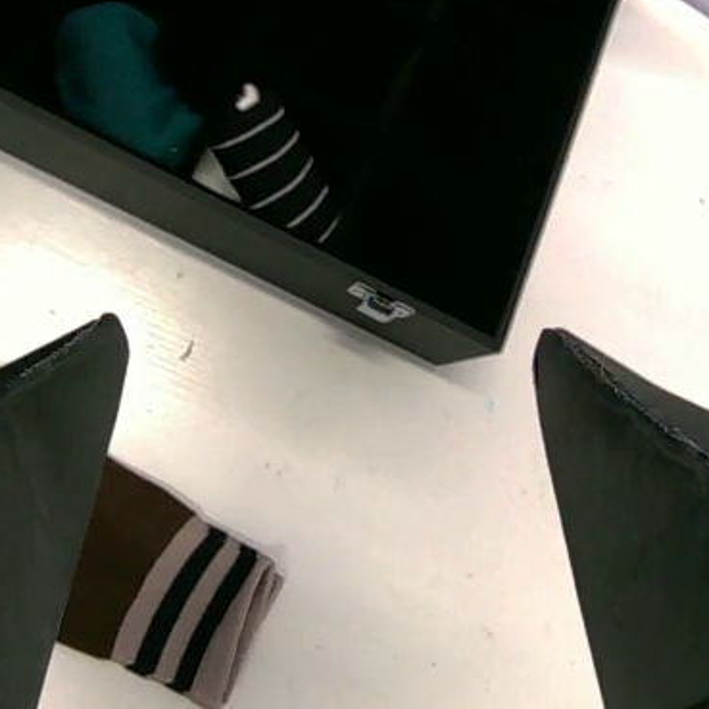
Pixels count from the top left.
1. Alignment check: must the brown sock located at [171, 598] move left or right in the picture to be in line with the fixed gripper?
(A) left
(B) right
B
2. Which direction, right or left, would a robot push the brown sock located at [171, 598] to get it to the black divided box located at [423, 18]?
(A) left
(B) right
B
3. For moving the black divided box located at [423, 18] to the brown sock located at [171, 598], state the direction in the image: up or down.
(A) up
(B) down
B
